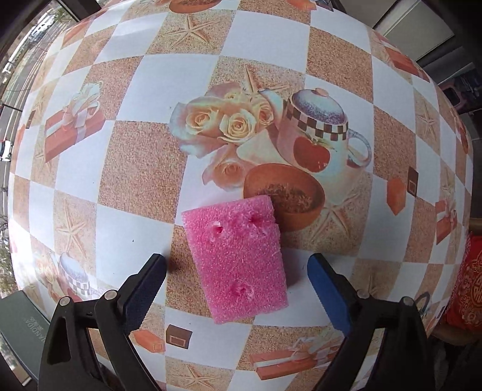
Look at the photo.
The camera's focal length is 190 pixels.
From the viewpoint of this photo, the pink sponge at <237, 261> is ninety-one millimetres away.
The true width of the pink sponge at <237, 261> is forty-five millimetres.
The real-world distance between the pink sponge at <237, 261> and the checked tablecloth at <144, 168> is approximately eighty-two millimetres.
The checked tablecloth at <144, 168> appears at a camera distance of one hundred eight millimetres.
